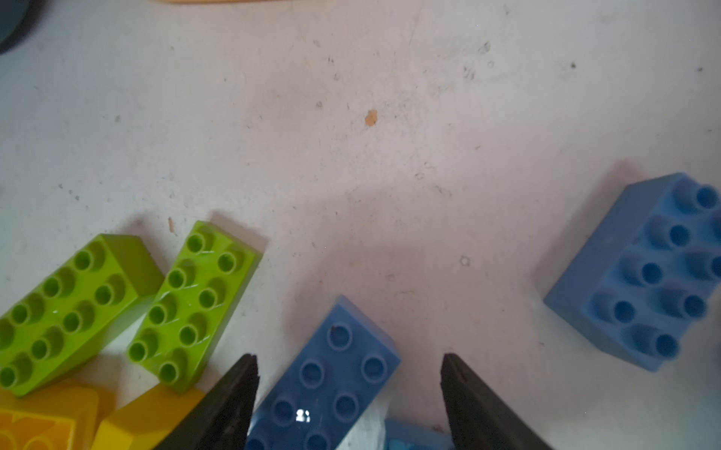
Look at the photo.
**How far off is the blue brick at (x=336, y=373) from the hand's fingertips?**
The fingertips are 0.004 metres from the blue brick at (x=336, y=373).

